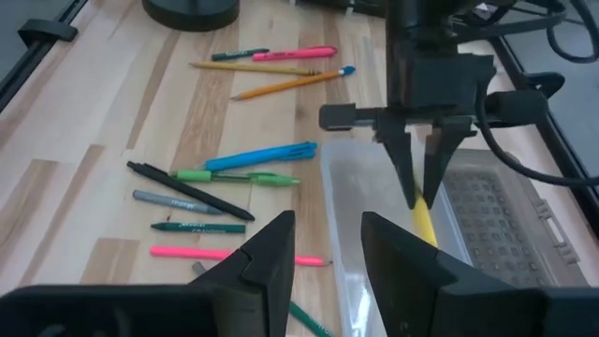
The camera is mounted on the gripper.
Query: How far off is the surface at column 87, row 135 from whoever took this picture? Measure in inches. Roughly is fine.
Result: Roughly 13 inches
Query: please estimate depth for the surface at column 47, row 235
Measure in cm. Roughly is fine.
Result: Roughly 27 centimetres
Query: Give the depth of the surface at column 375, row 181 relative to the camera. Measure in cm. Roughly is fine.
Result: Roughly 36 centimetres
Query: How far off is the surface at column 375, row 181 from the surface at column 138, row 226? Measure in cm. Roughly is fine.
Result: Roughly 26 centimetres
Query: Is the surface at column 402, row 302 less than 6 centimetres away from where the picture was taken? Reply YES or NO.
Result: NO
